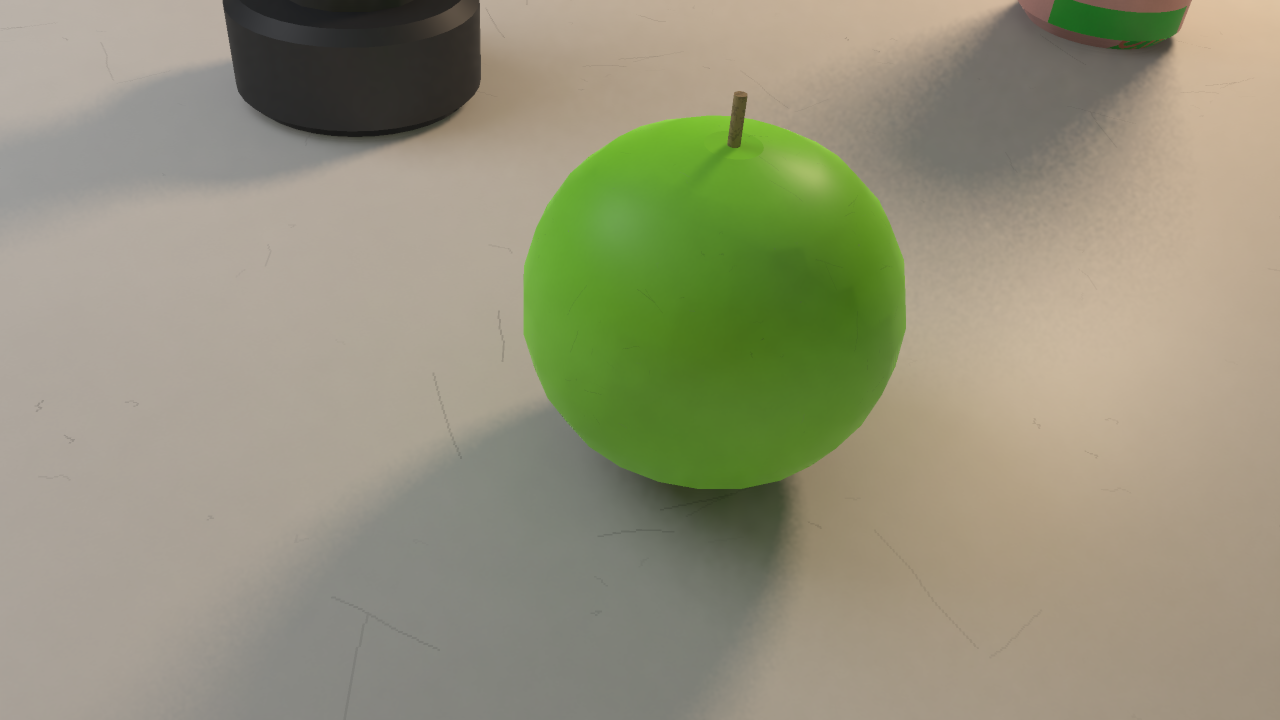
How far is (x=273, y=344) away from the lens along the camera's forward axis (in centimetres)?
26.5

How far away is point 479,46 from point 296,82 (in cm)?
6.4

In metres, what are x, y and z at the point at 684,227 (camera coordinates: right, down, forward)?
(0.008, -0.023, 0.194)

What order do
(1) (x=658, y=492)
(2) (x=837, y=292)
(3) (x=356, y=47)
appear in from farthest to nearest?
(3) (x=356, y=47), (1) (x=658, y=492), (2) (x=837, y=292)

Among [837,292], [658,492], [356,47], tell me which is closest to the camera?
[837,292]

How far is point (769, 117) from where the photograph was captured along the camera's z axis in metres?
0.379

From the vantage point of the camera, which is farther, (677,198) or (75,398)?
(75,398)

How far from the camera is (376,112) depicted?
34.0 cm

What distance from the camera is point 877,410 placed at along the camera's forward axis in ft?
0.860

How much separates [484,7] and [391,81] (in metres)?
0.116

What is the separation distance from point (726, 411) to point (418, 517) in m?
0.071

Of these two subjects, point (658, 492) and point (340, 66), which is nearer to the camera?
point (658, 492)

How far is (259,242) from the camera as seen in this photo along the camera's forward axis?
0.299m

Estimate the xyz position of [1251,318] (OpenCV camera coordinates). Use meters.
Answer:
(0.167, -0.011, 0.304)

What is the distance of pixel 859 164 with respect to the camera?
0.357 m

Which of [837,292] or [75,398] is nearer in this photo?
[837,292]

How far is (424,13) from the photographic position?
1.113ft

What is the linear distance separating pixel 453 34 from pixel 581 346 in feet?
0.585

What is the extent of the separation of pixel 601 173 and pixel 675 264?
2.8 cm

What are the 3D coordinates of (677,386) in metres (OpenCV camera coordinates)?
(0.007, 0.005, 0.195)

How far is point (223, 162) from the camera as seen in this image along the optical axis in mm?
330

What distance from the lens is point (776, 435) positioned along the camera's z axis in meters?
0.202

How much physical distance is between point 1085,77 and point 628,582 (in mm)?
311
